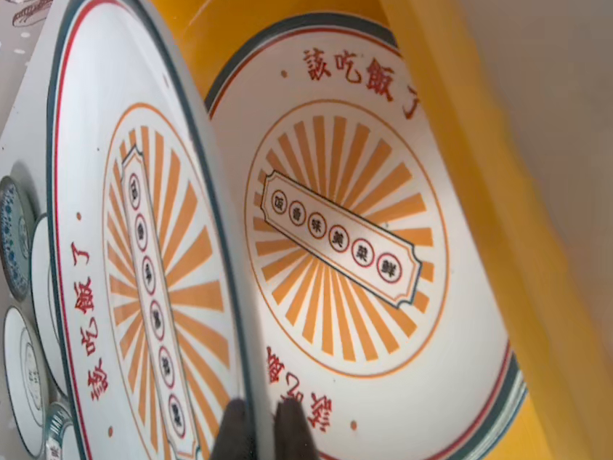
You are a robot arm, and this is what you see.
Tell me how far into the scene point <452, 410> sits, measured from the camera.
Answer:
It's roughly 18.6 centimeters from the lens.
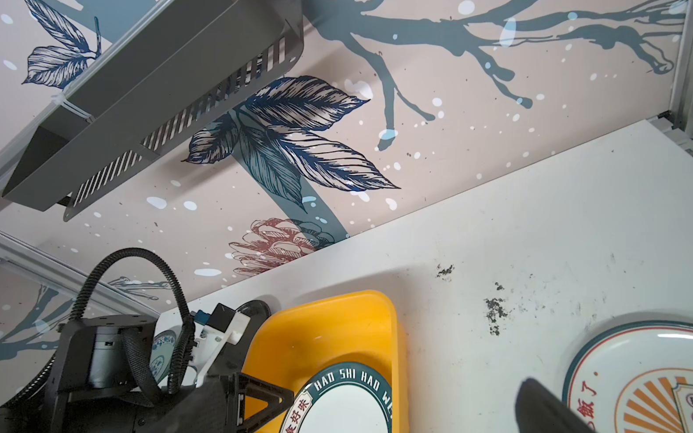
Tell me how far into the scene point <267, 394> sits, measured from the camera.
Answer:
It's roughly 34.9 centimeters from the lens.
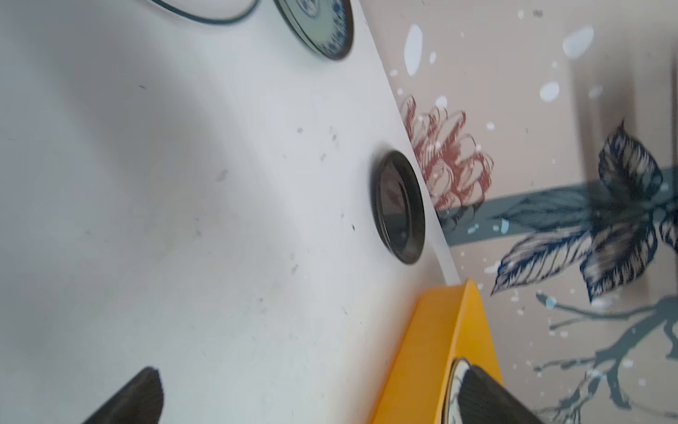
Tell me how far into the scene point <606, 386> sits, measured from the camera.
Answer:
It's roughly 74.0 centimeters from the lens.
